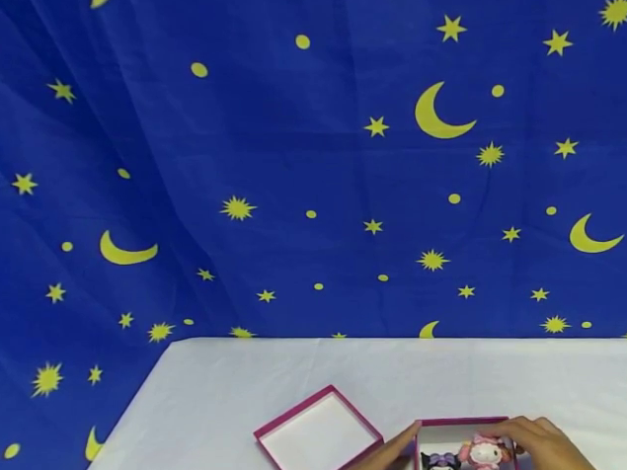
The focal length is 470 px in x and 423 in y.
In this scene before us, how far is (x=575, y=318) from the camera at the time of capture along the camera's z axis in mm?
640

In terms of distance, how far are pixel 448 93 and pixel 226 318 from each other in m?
0.51

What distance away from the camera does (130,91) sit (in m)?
0.54

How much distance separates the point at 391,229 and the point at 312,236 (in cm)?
10.9

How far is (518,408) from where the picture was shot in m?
0.58

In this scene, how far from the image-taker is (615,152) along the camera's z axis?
496mm

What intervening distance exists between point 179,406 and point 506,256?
1.721ft

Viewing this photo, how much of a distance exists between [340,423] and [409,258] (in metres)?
0.27

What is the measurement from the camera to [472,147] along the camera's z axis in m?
0.54

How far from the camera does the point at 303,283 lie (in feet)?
2.33

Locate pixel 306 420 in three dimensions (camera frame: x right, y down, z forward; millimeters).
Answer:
(-9, 277, 628)

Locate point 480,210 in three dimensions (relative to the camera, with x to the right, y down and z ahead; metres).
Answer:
(0.216, -0.037, 0.587)

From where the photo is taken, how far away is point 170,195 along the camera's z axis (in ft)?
2.05

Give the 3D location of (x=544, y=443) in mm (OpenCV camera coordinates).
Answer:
(231, 237, 424)

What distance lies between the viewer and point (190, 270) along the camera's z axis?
0.72m

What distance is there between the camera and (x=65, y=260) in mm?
659

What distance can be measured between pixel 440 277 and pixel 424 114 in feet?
0.88
